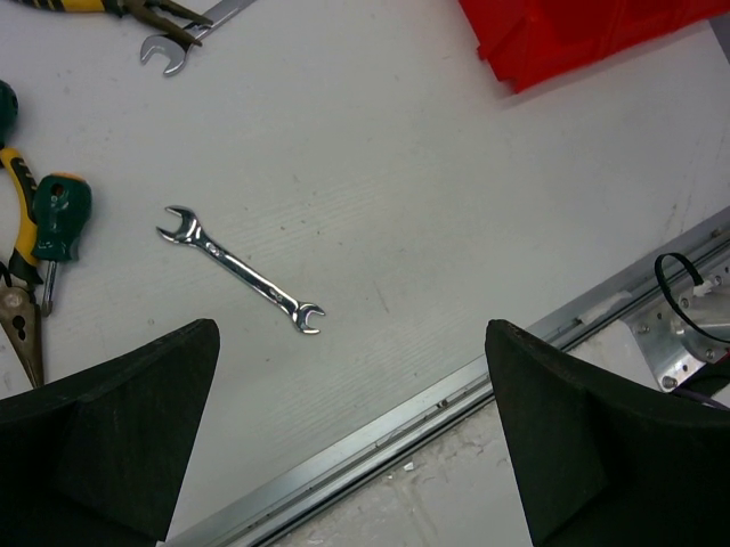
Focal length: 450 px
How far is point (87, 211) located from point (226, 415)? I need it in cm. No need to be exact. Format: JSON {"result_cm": 17}
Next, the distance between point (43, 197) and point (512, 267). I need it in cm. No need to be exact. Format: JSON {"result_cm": 38}
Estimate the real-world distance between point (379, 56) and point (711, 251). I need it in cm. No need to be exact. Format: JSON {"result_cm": 43}
